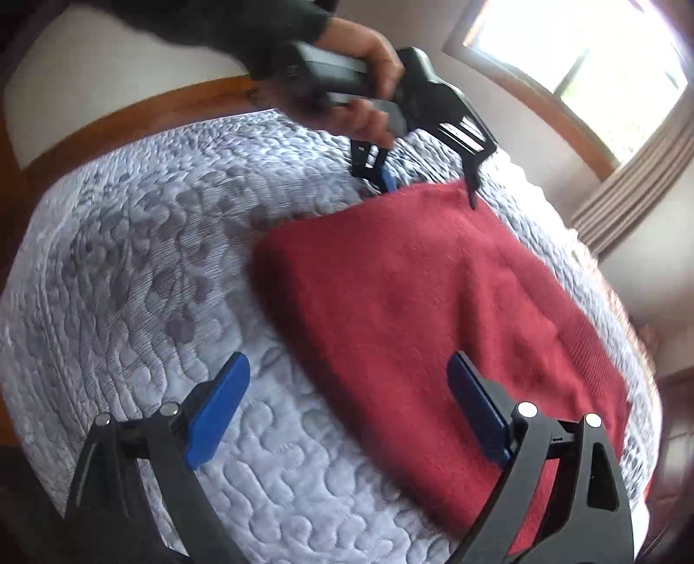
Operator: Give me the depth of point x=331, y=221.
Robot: 23.4 centimetres
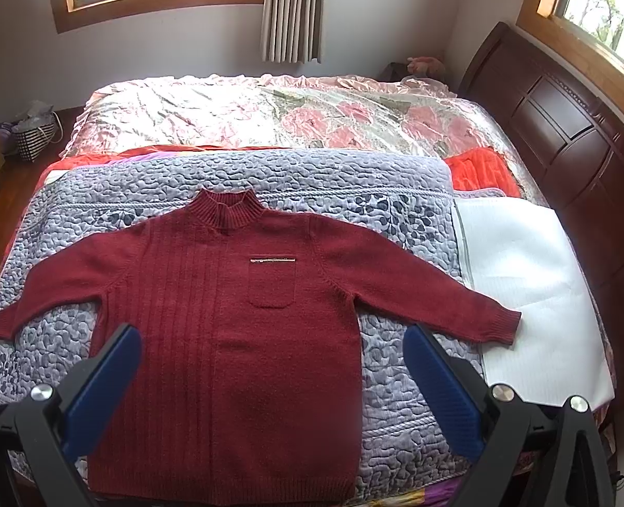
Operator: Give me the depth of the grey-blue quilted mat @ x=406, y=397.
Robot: 49.0 centimetres
